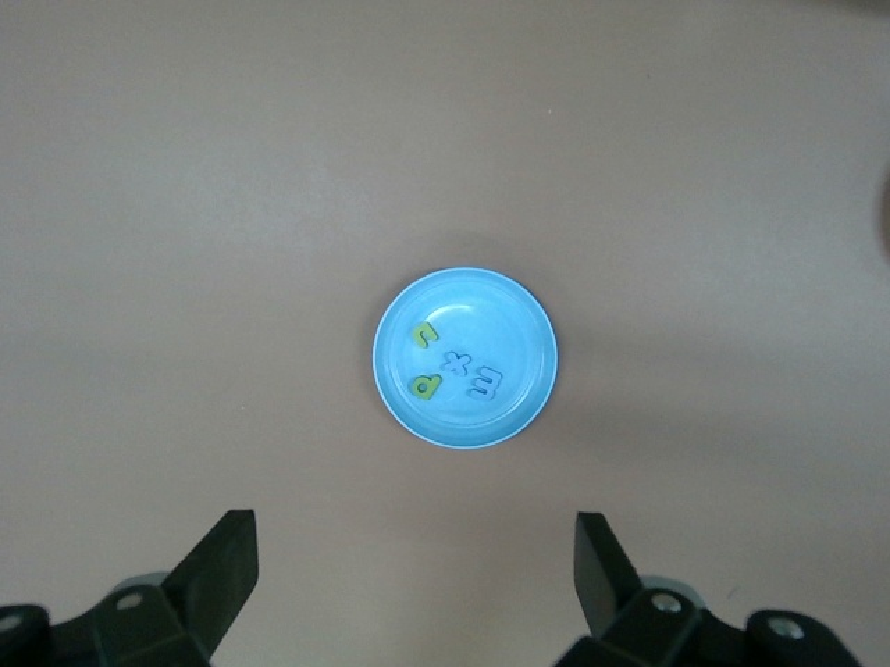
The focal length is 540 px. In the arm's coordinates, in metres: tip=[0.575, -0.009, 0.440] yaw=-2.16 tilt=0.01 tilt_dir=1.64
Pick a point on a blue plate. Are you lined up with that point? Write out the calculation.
Blue plate: at (465, 343)
Where the gripper would land: (443, 358)
Gap right in the picture ≈ 0.024 m
Gap up in the picture ≈ 0.016 m
Picture right, in the arm's axes = (cos(yaw), sin(yaw)) = (cos(-2.16), sin(-2.16)) = (-0.556, -0.831)
Picture up, in the arm's axes = (-sin(yaw), cos(yaw)) = (0.831, -0.556)
Move = gap right × picture right + gap up × picture up = 0.024 × (-0.556, -0.831) + 0.016 × (0.831, -0.556) = (0.000, -0.029) m
New position = tip + move = (0.575, -0.009) + (0.000, -0.029) = (0.575, -0.038) m
Length of the move = √(0.000² + (-0.029)²) = 0.029 m
Lined up (within 0.02 m)? 0.029 ≥ 0.02, so no
